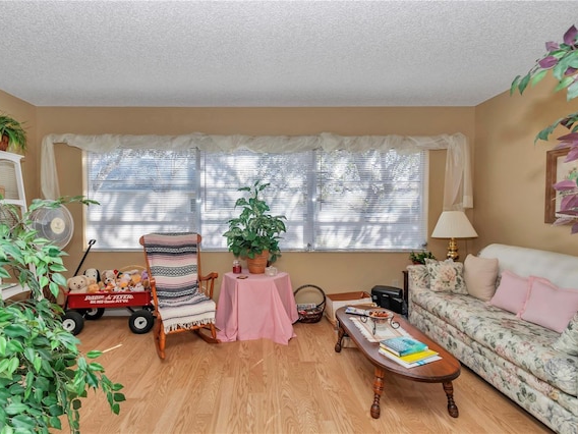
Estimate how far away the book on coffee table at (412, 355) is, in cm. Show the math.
Opposite edges: (380, 352), (437, 355)
Real size ≈ 36.8 cm
Size in the image = √((437 − 380)² + (355 − 352)²) = 57 px
Focal length ≈ 330 px
Depth = focal length × real size / size in the image = 330 × 36.8 / 57 = 213.1 cm
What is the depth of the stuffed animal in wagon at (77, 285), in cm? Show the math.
Opposite edges: (67, 284), (88, 284)
Real size ≈ 23.3 cm
Size in the image = 88 − 67 = 21 px
Depth = focal length × real size / size in the image = 330 × 23.3 / 21 = 366.1 cm
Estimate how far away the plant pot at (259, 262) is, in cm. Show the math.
Opposite edges: (263, 250), (263, 273)
Real size ≈ 25.4 cm
Size in the image = 273 − 250 = 23 px
Depth = focal length × real size / size in the image = 330 × 25.4 / 23 = 364.4 cm
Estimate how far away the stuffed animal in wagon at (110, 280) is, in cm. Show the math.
Opposite edges: (109, 269), (109, 291)
Real size ≈ 23.6 cm
Size in the image = 291 − 269 = 22 px
Depth = focal length × real size / size in the image = 330 × 23.6 / 22 = 354.0 cm
